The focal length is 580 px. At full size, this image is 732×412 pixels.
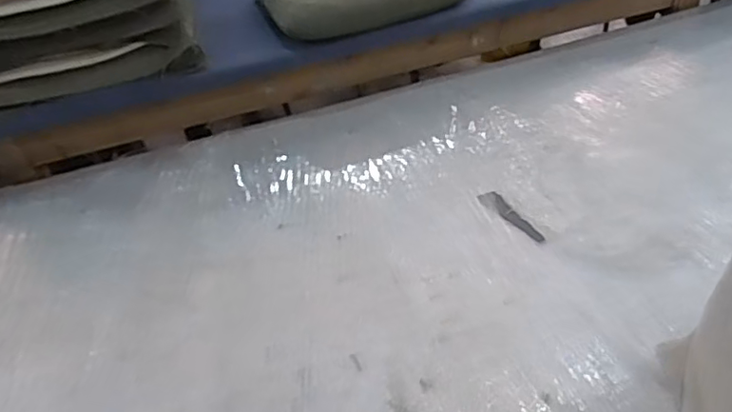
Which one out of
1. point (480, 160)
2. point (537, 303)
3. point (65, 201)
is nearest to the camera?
point (537, 303)

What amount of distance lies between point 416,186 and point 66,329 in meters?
0.579

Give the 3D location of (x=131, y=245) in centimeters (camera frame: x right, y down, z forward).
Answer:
(-38.2, 6.9, 102.4)

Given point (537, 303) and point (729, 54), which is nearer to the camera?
point (537, 303)

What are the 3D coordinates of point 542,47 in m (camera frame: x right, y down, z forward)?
(0.449, -0.401, 1.438)

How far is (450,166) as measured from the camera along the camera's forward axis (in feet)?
3.483

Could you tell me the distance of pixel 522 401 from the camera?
2.130ft

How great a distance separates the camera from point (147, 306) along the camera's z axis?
35.07 inches

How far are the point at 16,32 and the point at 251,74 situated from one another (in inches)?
16.19

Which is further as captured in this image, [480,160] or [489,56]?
[489,56]

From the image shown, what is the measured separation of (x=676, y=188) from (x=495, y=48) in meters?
0.698

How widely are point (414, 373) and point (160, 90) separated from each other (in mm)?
881

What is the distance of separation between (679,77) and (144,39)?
43.33 inches

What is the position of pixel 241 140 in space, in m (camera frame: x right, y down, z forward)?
(-0.245, -0.131, 1.235)

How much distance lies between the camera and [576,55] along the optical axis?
4.450ft

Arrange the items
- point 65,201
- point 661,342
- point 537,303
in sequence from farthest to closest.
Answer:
point 65,201 → point 537,303 → point 661,342

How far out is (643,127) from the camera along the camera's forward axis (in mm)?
1071

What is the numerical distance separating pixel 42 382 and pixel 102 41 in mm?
675

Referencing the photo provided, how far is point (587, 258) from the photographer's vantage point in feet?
2.633

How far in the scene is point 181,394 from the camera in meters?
0.750

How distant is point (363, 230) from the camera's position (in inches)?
37.96

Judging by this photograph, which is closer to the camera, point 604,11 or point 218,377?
point 218,377

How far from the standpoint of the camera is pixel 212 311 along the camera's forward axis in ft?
2.843
